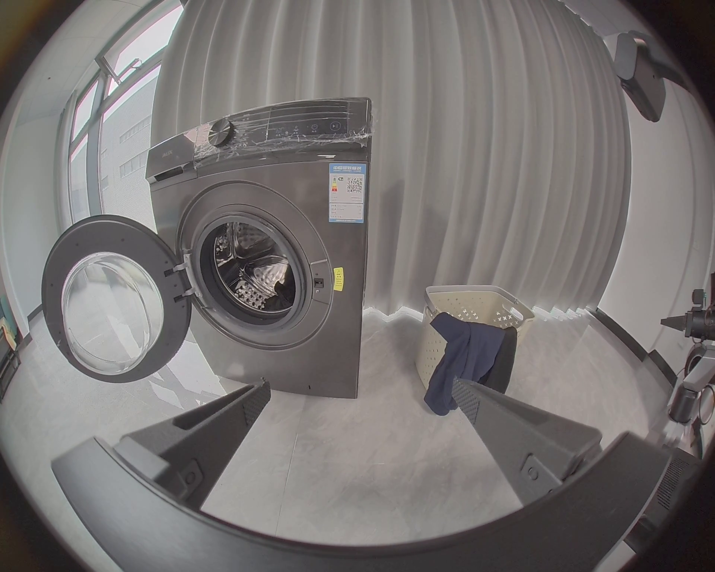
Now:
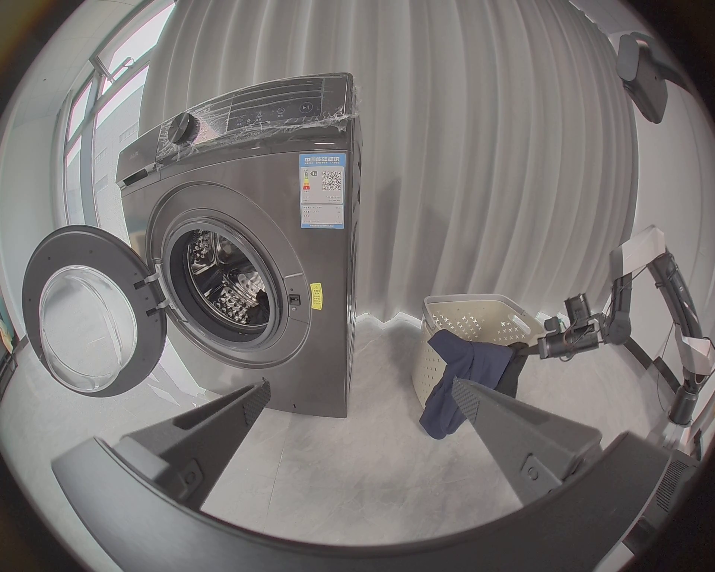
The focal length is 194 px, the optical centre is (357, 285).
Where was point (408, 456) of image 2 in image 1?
[414, 433]
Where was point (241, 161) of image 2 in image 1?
[278, 166]
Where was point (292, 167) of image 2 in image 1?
[323, 173]
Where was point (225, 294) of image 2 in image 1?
[241, 286]
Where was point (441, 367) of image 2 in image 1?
[442, 347]
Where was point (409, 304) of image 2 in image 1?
[411, 297]
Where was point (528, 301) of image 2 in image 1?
[524, 295]
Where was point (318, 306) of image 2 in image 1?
[339, 288]
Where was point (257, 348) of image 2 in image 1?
[280, 329]
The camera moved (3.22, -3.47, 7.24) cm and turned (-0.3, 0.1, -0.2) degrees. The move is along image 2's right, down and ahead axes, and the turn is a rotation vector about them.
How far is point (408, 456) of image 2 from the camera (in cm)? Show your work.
In image 1: (414, 433)
Lens distortion: too large to triangulate
Depth ~ 45.5 cm
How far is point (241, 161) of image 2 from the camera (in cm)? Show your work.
In image 1: (278, 166)
Lens distortion: too large to triangulate
Depth ~ 24.0 cm
